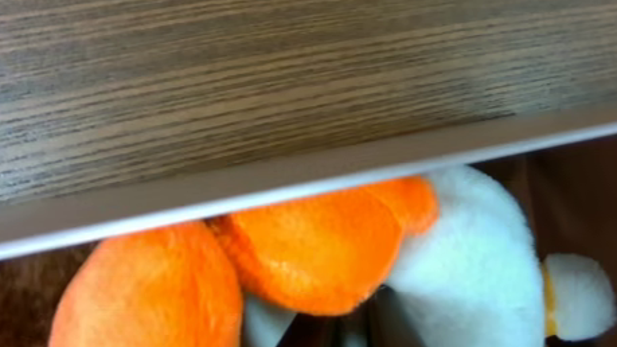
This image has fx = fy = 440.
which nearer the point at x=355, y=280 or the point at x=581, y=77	the point at x=355, y=280
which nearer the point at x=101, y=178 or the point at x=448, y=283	the point at x=448, y=283
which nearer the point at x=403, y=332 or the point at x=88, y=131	the point at x=403, y=332
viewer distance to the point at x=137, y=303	63 millimetres
